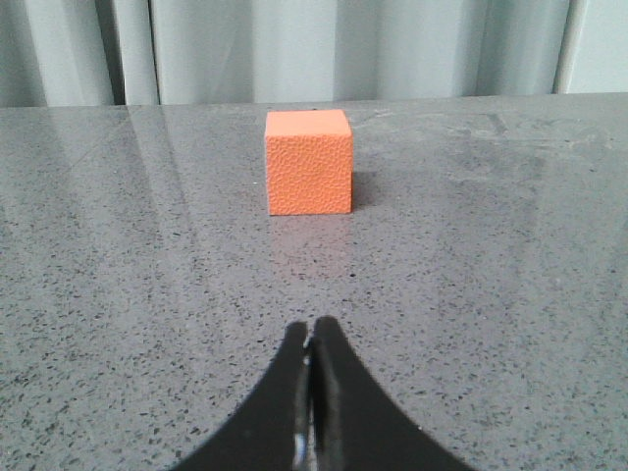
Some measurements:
Question: how far left-right is the orange cube seen at column 309, row 163 relative to the hand
I need it in cm.
Answer: Left 0.6 cm.

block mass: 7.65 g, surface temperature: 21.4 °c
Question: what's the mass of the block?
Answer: the block's mass is 7.65 g.

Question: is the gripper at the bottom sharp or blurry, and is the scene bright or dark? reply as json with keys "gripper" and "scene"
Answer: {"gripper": "blurry", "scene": "bright"}

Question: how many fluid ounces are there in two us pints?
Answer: there are 32 us fluid ounces in two us pints.

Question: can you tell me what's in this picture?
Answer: an orange block sits on a speckled grey surface in front of a pale, ridged backdrop, with dark gripper tips poking in at the bottom.

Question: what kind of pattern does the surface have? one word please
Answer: speckled

Question: how much further forward from the fingertips to the orange cube seen at column 309, row 163
I need it in cm.
Answer: ~22.6 cm.

